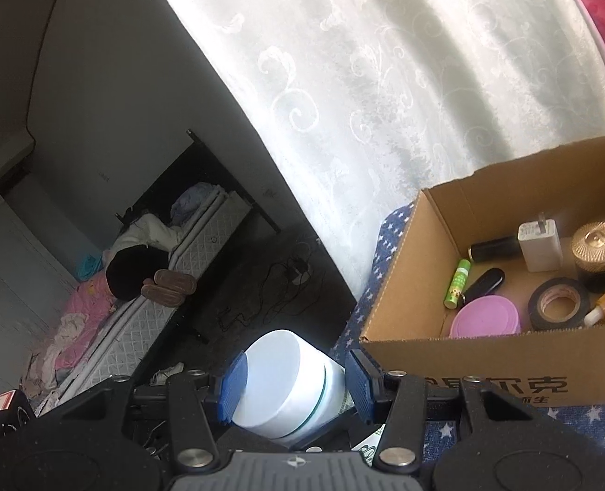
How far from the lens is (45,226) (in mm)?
3259

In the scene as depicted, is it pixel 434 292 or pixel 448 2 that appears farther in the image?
pixel 448 2

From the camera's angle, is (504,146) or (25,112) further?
(25,112)

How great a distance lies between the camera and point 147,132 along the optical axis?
93.10 inches

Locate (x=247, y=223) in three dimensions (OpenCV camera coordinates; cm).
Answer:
(-38.0, -15.6, 239.8)

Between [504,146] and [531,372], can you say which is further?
[504,146]

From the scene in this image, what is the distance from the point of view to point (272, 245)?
7.593ft

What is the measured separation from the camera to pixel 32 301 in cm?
284.1

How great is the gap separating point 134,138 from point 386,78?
245.9cm

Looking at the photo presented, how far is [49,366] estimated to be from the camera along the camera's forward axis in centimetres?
151.4

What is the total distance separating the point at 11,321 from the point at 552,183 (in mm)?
4070

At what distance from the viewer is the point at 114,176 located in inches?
111.06

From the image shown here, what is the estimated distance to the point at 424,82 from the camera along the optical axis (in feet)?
2.606

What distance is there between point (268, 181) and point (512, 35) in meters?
1.740

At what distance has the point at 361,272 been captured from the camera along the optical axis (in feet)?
1.768

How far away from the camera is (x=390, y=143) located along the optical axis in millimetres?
619

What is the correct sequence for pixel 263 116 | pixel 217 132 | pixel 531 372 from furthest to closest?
pixel 217 132 > pixel 263 116 > pixel 531 372

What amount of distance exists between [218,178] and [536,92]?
1.963 metres

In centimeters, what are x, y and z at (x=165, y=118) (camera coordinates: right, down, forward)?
(-96.1, -92.1, 222.4)

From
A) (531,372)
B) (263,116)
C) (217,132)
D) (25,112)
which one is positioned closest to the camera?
(531,372)

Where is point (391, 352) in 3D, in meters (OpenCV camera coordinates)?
(0.065, 0.077, 0.240)

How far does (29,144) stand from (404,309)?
14.344ft

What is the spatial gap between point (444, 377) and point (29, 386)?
2.565 m
